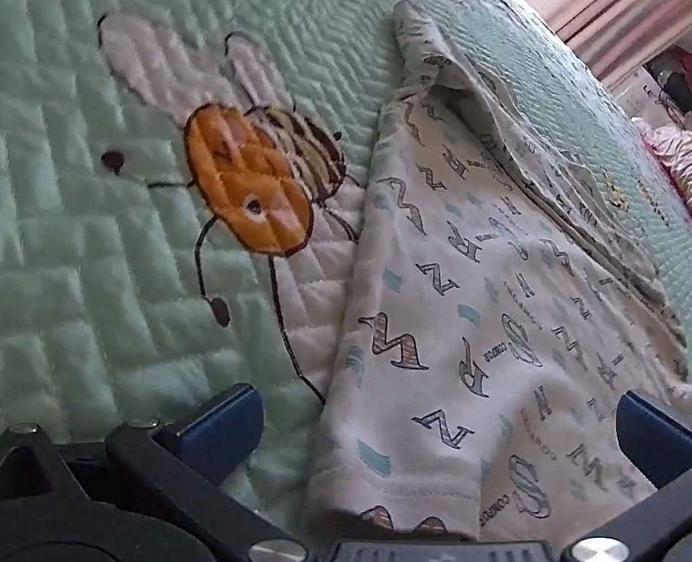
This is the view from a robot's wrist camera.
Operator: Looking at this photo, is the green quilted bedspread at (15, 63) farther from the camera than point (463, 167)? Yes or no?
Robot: no
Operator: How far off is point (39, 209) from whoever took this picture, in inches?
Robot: around 4.9 inches
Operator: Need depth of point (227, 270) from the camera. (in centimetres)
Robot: around 16.0 centimetres
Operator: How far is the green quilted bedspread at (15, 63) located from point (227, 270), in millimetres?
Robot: around 96 millimetres
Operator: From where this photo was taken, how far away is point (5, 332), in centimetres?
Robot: around 10.4 centimetres
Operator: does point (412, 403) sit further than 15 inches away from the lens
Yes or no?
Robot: no
